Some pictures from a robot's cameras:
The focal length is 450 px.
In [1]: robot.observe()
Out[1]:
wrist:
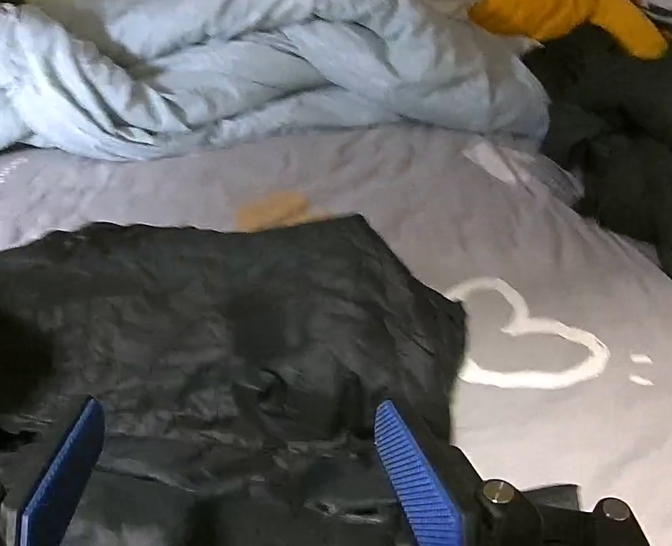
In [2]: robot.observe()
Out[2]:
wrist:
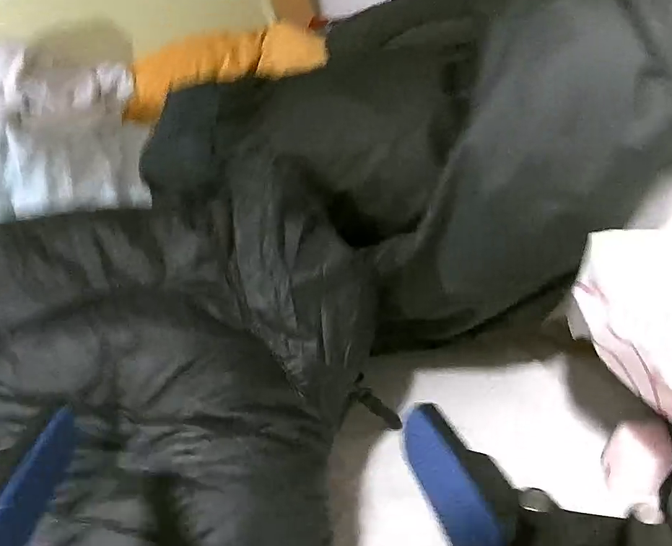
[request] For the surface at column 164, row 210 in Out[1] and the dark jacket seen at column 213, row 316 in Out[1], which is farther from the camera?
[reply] The surface at column 164, row 210 in Out[1].
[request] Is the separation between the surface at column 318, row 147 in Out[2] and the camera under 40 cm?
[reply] Yes.
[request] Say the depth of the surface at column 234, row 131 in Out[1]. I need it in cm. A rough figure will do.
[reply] 61 cm.
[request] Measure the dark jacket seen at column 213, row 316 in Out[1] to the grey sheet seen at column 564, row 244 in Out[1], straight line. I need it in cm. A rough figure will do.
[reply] 35 cm.
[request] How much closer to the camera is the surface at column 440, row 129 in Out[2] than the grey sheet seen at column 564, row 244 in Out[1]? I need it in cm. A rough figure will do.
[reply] 17 cm.
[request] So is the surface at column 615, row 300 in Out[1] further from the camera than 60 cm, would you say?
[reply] No.
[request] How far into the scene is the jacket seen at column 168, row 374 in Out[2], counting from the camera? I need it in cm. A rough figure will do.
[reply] 15 cm.
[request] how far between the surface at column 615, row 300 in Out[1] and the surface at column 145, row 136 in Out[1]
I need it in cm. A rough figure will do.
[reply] 61 cm.
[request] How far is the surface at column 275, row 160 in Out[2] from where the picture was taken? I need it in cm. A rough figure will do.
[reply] 21 cm.
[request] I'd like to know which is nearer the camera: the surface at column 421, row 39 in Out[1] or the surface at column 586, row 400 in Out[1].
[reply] The surface at column 586, row 400 in Out[1].
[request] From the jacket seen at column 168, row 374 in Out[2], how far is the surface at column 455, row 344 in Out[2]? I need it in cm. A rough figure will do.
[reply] 23 cm.
